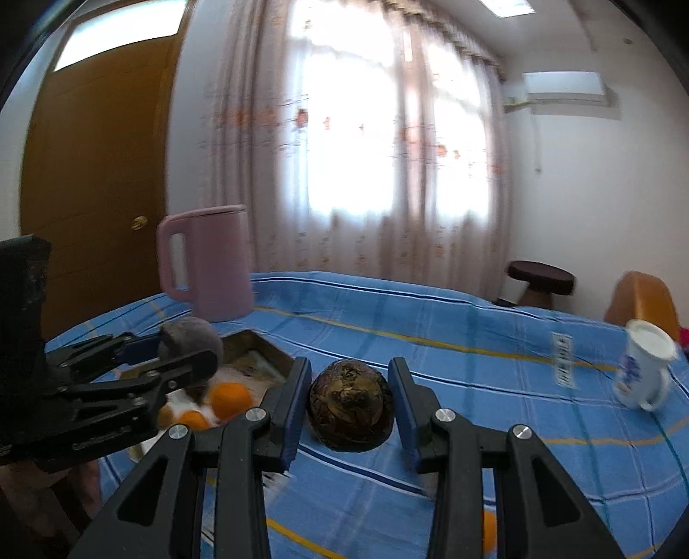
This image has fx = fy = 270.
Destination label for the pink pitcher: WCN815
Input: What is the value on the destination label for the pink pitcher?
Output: WCN815
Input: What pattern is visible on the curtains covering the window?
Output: A floral pattern
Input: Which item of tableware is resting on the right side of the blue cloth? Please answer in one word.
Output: Mug
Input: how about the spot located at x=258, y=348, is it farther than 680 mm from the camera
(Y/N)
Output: N
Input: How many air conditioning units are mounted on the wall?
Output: One unit
